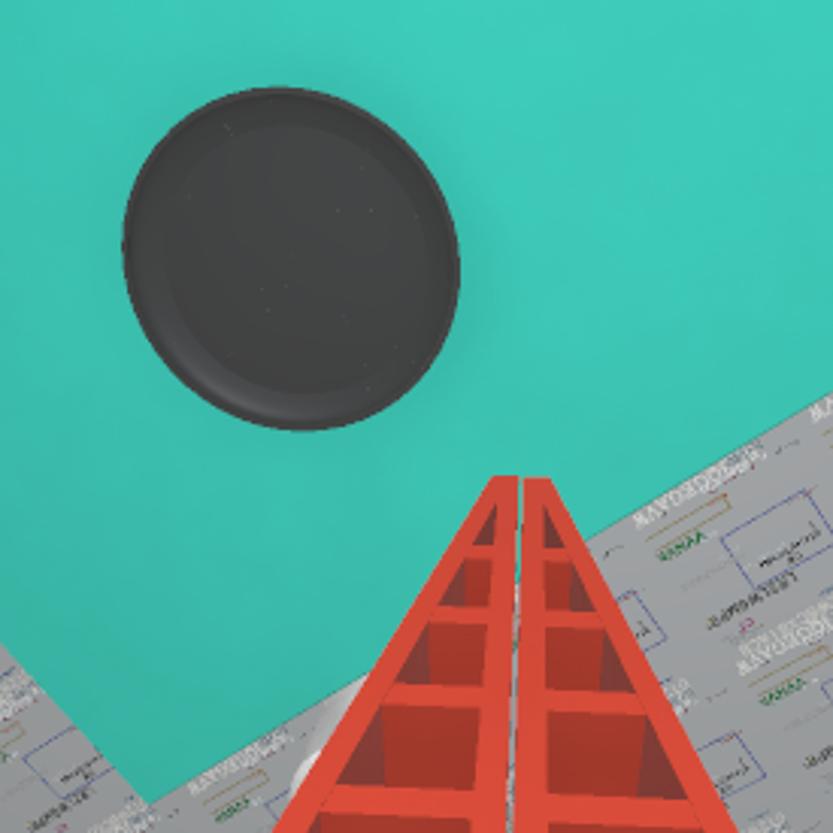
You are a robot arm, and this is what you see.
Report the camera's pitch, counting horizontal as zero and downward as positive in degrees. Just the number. 71
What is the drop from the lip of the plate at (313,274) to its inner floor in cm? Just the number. 1
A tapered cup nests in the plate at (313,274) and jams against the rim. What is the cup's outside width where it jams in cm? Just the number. 17
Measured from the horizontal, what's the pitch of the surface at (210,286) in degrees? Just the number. 0
